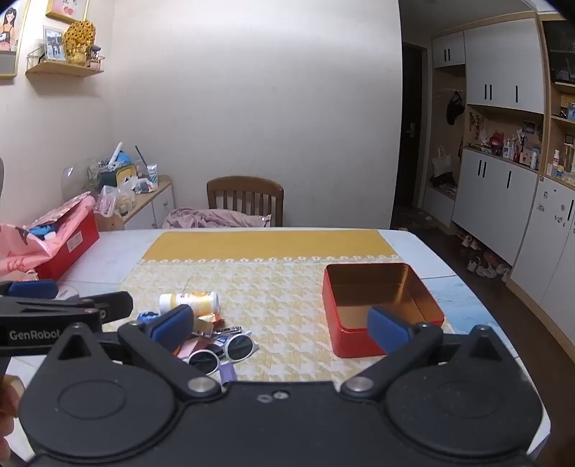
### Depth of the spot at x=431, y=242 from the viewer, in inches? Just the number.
92.7

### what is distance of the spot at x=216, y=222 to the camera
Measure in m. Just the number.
1.267

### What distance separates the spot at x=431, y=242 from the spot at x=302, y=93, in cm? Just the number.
193.6

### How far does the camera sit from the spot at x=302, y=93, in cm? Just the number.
121.6

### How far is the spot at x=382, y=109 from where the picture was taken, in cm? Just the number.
126.1

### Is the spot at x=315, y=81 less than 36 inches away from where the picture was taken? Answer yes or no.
No

